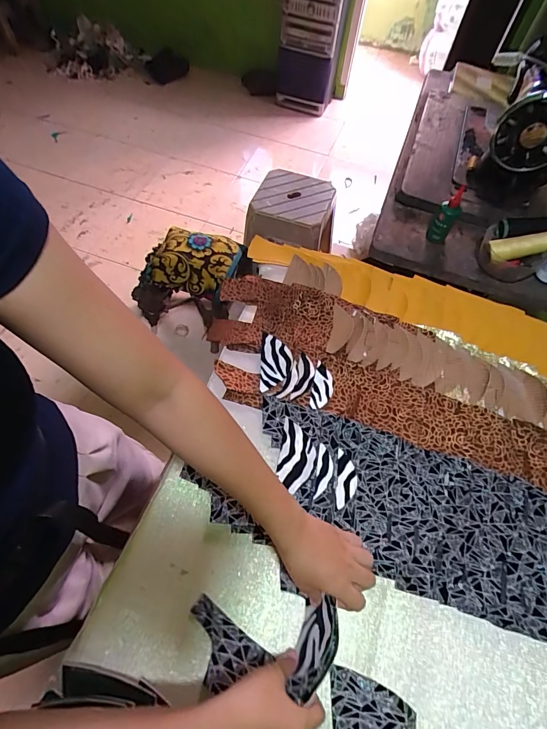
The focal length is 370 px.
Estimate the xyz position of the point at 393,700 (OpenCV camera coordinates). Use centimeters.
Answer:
(13.1, 36.8, 40.5)

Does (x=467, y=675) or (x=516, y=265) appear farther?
(x=516, y=265)

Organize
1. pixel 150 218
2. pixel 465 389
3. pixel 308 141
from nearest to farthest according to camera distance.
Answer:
pixel 465 389
pixel 150 218
pixel 308 141

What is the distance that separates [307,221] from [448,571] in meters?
1.16

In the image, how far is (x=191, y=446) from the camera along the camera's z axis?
34.3 centimetres

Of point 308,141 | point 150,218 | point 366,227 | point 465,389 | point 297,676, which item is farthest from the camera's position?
point 308,141

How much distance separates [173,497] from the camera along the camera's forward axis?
498 mm

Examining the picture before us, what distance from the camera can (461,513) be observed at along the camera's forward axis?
1.638 feet

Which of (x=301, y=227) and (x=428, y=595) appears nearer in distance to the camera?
(x=428, y=595)

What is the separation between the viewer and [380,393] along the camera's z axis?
59.3cm

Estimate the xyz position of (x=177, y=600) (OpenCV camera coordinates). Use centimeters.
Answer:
(-11.5, 28.3, 44.5)

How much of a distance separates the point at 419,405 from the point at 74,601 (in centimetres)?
57.2

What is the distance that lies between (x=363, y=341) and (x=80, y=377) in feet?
1.51

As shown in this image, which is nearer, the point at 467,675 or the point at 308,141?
the point at 467,675

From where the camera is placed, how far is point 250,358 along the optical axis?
622mm

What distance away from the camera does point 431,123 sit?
1.00 metres

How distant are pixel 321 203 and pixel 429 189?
1.985ft

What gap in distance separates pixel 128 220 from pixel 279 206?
91.9 cm

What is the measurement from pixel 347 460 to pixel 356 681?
0.25m

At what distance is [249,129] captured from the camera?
237.8 cm

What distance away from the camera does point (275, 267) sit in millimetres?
723

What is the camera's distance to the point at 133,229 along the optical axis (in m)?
1.89

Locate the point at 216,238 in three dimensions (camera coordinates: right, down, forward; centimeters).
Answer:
(-19.9, -44.5, 130.5)
